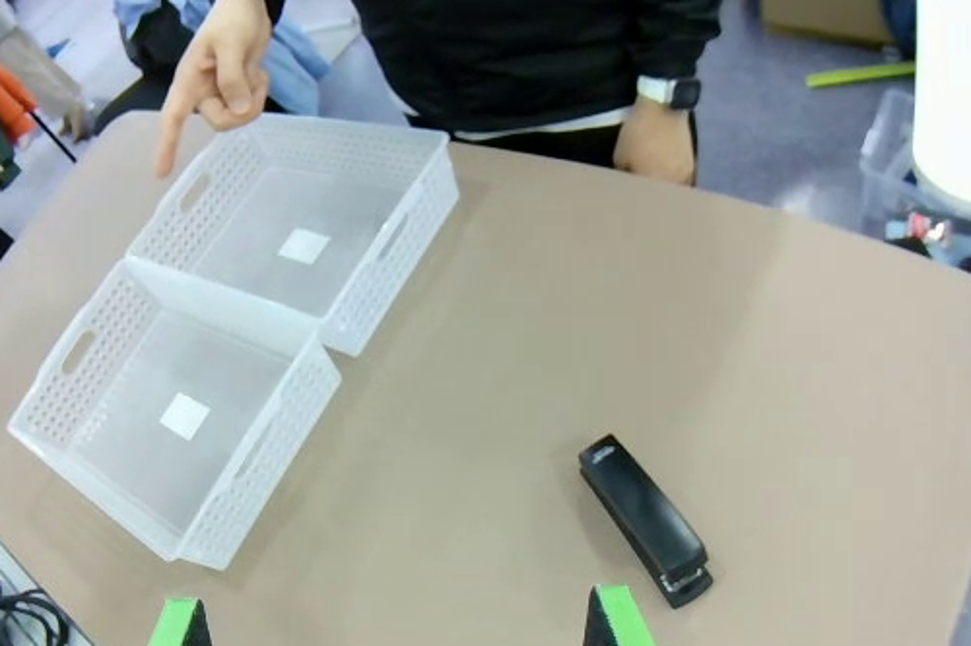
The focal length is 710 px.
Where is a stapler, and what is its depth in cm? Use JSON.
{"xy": [647, 518], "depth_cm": 40.2}
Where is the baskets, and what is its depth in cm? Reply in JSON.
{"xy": [76, 437], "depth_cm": 69.8}
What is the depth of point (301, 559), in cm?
54.0
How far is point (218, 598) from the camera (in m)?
0.552
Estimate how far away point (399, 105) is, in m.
2.209
